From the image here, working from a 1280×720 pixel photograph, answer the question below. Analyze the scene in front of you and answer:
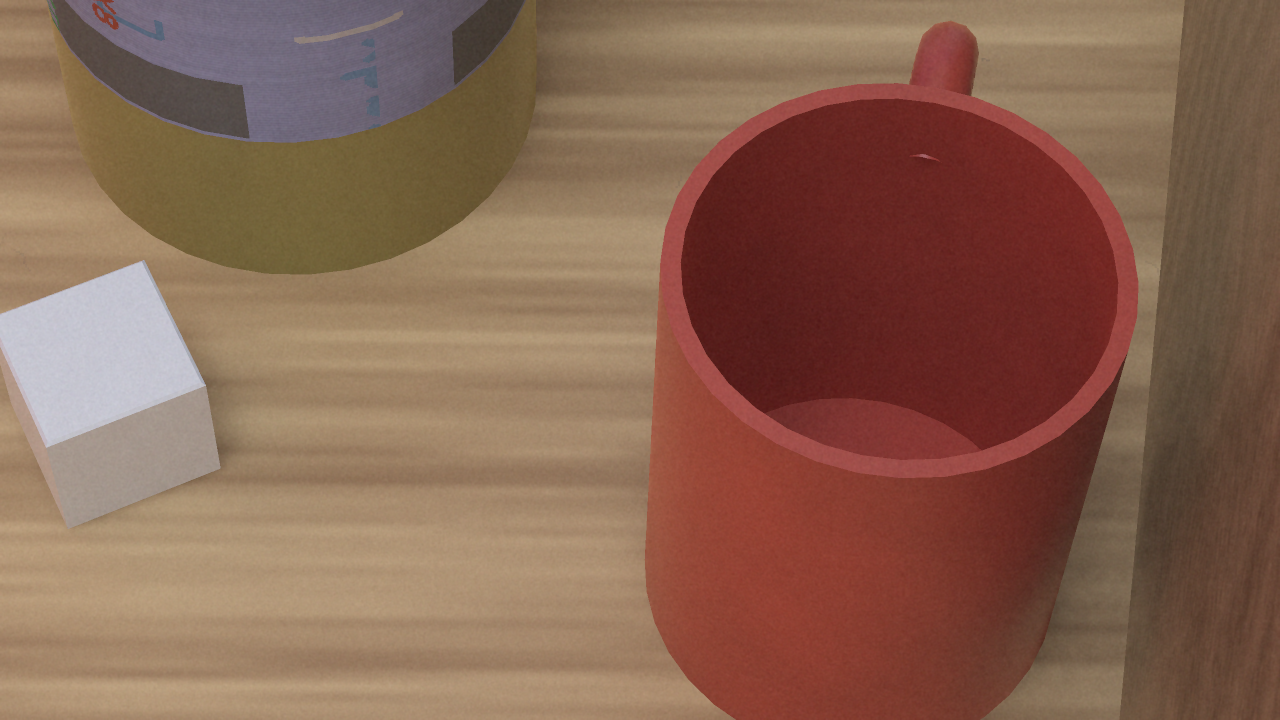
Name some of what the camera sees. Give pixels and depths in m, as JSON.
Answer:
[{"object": "mug", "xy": [882, 343], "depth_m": 0.525}]

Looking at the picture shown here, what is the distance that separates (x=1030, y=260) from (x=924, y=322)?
3.6 centimetres

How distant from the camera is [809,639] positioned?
1.564 ft

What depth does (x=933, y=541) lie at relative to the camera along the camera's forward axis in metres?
0.448

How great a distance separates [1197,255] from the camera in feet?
1.647

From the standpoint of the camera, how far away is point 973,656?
48.6 centimetres

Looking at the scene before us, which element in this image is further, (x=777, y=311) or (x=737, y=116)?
(x=737, y=116)

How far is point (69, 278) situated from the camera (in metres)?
0.556

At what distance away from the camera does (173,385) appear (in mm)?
510

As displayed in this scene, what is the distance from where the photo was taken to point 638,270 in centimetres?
56.0

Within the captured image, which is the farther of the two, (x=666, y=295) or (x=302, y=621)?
(x=302, y=621)

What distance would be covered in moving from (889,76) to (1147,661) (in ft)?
0.484

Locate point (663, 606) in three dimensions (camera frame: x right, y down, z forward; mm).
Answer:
(4, 41, 510)

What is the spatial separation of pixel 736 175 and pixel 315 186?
3.85 inches

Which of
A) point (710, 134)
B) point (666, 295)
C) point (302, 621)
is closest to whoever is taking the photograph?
point (666, 295)

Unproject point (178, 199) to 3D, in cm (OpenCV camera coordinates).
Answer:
(-8.2, -2.9, 54.5)

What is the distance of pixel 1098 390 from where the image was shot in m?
0.441

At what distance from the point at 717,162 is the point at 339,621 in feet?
0.370
